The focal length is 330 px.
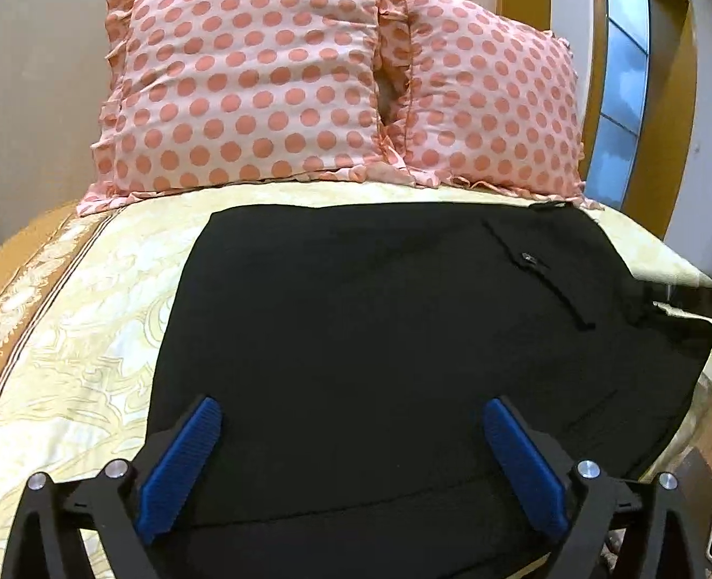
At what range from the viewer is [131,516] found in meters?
0.047

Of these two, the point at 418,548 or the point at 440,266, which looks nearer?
the point at 418,548

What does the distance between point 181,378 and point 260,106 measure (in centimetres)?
39.0

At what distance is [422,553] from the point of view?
0.074 meters

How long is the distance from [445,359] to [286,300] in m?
0.083

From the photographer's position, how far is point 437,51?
0.424 metres

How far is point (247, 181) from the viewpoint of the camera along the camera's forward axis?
423 mm

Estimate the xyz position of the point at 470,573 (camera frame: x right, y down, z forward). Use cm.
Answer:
(3.5, 8.4, 6.7)

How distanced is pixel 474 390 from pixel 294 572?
9.9 cm

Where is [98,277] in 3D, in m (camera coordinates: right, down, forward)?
(-0.212, -0.014, 0.211)

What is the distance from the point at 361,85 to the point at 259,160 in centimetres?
19.3

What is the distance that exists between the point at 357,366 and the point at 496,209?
0.215 metres

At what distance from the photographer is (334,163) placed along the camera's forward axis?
17.26 inches

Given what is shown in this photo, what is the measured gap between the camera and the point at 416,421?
0.116 m

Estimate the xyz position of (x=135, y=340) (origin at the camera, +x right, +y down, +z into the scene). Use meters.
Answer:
(-0.126, 0.027, 0.156)

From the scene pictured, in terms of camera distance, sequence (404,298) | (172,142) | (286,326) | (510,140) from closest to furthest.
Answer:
(286,326) → (404,298) → (172,142) → (510,140)

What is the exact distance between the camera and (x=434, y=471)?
0.099 m

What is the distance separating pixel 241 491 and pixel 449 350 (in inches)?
4.17

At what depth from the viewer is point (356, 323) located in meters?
0.156

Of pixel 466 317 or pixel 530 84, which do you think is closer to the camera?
pixel 466 317

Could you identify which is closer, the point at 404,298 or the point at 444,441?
the point at 444,441

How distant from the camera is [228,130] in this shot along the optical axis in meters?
0.381

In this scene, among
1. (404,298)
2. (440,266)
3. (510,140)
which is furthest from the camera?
(510,140)
